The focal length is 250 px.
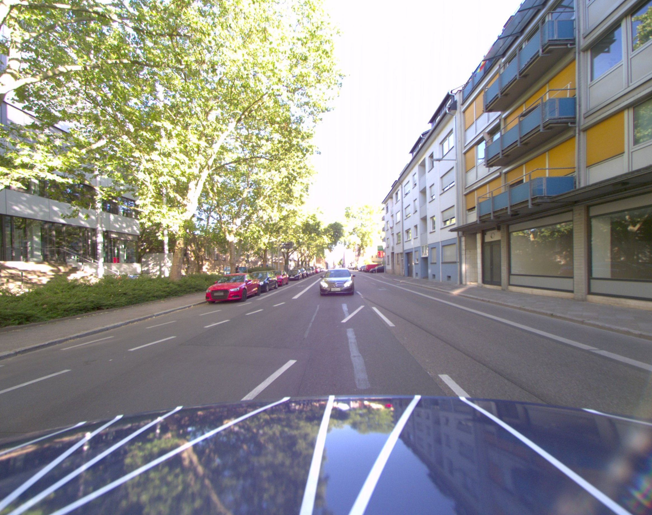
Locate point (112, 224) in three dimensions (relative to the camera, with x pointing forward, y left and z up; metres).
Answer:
(25.27, 20.51, 3.06)

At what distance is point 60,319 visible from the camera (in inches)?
324

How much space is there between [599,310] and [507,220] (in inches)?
210

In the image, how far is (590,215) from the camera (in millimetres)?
8500

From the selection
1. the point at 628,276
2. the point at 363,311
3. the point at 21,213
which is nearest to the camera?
the point at 363,311

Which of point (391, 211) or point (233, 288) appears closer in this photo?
point (233, 288)

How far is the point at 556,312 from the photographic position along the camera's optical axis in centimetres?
777

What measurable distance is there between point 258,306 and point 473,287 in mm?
13098

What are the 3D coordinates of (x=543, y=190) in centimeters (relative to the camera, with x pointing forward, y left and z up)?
(888, -772, 237)

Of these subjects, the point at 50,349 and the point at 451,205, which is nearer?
the point at 50,349

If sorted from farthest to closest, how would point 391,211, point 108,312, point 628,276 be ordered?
point 391,211 → point 628,276 → point 108,312

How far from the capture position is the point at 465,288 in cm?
1542

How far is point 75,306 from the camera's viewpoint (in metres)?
8.80

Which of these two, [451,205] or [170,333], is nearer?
[170,333]

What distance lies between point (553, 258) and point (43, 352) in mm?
19194

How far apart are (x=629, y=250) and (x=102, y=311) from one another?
2375cm

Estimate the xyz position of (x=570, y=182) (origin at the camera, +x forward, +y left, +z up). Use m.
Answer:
(8.89, -8.68, 2.63)

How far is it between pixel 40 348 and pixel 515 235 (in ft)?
58.2

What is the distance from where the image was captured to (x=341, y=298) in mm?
13122

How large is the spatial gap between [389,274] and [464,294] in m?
26.1

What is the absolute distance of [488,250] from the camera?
1435 cm

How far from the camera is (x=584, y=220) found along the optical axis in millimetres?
8627

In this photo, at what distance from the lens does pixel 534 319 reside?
7563 mm
